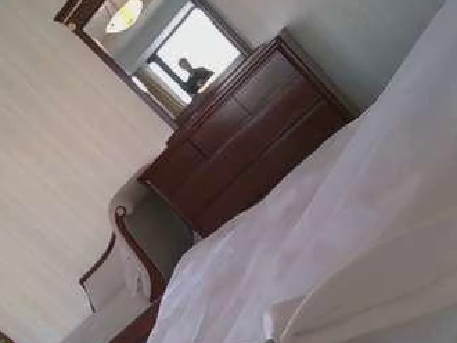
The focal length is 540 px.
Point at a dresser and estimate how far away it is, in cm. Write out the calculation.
Position in the image: (269, 114)
Opposite edges: (168, 202), (316, 73)
Size in pixels = √((316 - 168)² + (202 - 73)²) = 196 px
True size ≈ 110.0 cm
Depth = focal length × true size / size in pixels = 540 × 110.0 / 196 = 303.1 cm
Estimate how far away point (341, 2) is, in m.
3.009
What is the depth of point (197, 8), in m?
3.084
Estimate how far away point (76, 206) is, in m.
3.718
